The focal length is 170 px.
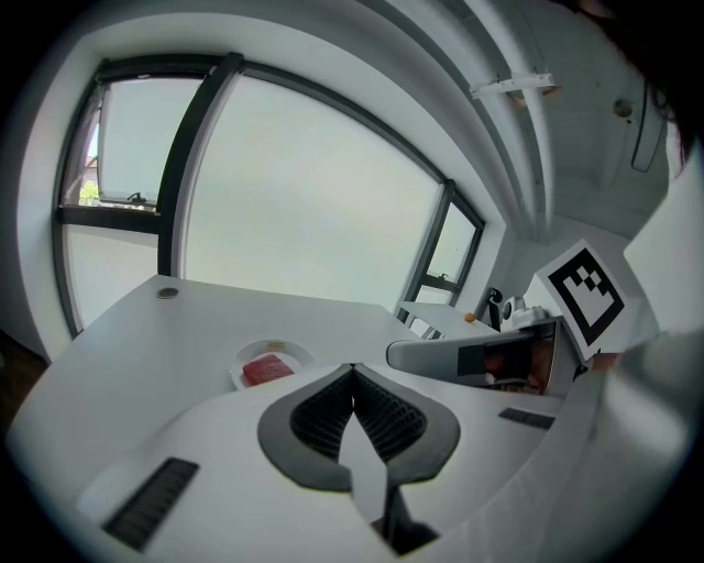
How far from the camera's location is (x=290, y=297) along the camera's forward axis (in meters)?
0.559

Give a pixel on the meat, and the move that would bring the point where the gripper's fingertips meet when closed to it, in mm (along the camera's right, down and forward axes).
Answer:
(265, 371), offset (-150, 92, 124)

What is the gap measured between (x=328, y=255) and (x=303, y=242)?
0.174m

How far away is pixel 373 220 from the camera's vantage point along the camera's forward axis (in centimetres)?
104.5

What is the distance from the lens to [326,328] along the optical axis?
449 millimetres

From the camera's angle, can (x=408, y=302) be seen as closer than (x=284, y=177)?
No

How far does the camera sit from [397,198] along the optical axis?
107.0 centimetres

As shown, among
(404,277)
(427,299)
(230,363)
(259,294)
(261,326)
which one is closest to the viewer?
(230,363)

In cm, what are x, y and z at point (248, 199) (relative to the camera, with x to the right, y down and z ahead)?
(-50.1, -39.7, 66.9)

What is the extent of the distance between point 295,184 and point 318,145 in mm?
248

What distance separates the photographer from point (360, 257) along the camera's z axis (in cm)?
109.9

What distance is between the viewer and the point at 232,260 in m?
0.730

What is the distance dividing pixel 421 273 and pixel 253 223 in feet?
4.155

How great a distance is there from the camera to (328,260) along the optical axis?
992 millimetres

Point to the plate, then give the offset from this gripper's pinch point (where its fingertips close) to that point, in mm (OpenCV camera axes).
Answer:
(290,353), offset (-131, 89, 195)

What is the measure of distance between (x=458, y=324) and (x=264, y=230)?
1.218 m

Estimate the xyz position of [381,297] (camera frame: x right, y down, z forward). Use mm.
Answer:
(230, 123, 1333)

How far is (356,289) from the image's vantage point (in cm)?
118.2

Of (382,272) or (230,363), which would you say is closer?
(230,363)
